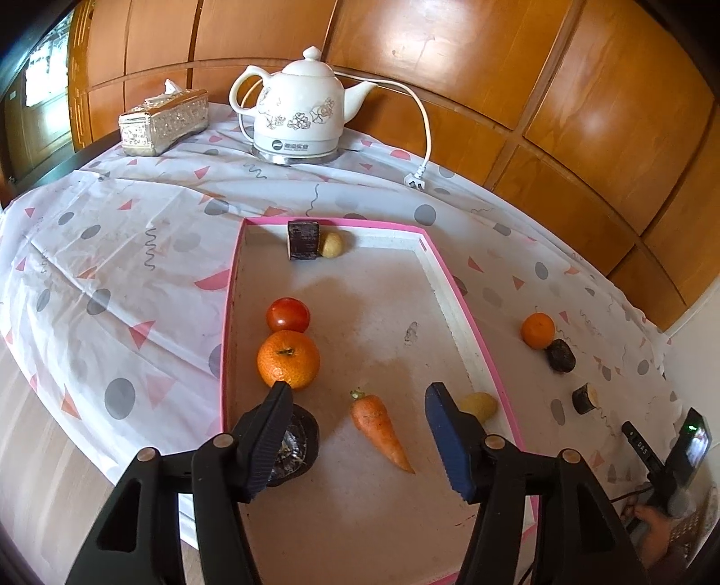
Let me know the depth of the small orange at (538, 330). Answer in a sentence. The image puts the small orange at (538, 330) at a depth of 256 mm.
In this picture, how far from the camera is pixel (468, 491)? Answer in a sentence. The camera is separated from pixel (468, 491) by 60 mm.
what's the gap in depth from the carrot at (380, 426) to the tray at (232, 316)
Answer in a sentence. The distance from the camera to the tray at (232, 316) minus the distance to the carrot at (380, 426) comes out to 24 mm.
Depth reading at the tomato at (287, 316)? Answer in a sentence. The camera depth at the tomato at (287, 316) is 185 mm.
